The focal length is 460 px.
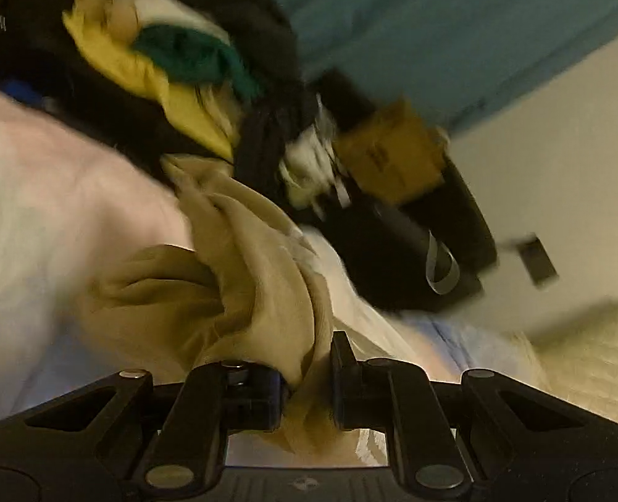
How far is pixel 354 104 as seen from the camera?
4.938ft

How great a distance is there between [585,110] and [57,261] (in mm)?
1757

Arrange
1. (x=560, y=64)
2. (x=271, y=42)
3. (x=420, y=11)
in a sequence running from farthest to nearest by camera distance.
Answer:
(x=560, y=64), (x=420, y=11), (x=271, y=42)

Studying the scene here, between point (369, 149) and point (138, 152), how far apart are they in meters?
0.802

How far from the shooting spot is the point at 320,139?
4.012 feet

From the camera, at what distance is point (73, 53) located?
0.677 m

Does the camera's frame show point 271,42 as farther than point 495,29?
No

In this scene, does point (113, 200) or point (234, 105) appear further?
point (234, 105)

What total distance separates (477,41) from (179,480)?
5.461 feet

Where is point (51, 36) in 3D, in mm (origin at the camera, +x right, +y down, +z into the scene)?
(-455, -374, 655)

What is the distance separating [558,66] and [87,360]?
186.1 cm

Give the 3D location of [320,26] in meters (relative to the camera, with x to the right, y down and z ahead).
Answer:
(0.034, -0.684, 1.289)

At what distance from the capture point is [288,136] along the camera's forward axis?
3.307ft

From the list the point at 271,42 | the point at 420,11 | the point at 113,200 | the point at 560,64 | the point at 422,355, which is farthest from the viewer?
the point at 560,64

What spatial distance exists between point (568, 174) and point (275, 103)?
1093 mm

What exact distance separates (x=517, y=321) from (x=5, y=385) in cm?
146.9

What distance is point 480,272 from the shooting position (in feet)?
4.793

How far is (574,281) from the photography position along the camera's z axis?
4.297 ft

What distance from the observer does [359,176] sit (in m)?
1.468

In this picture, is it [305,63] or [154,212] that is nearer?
[154,212]

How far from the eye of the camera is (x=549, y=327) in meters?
1.318

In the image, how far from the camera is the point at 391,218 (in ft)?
3.387

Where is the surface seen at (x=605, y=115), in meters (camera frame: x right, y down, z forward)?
(1.097, -0.489, 1.387)
